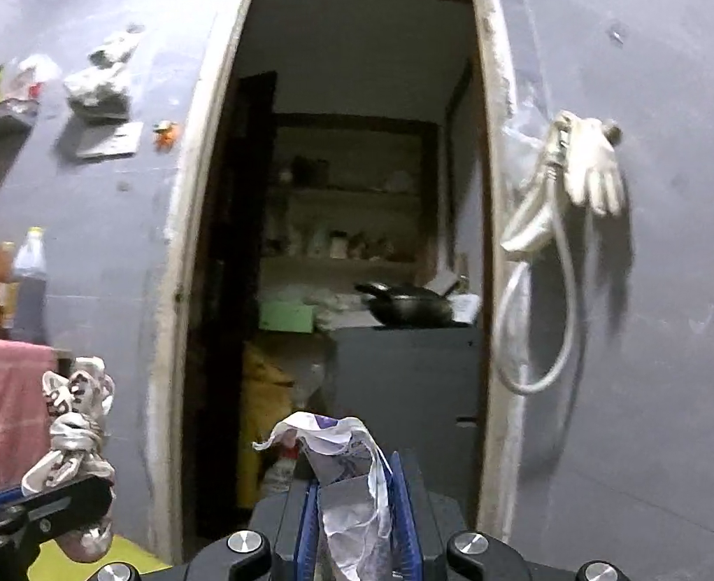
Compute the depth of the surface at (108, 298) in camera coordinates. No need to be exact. 32 in
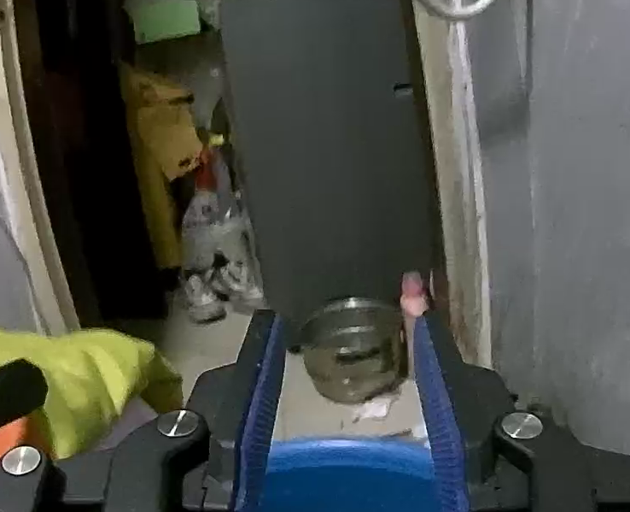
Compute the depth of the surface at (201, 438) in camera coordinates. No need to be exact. 3 in
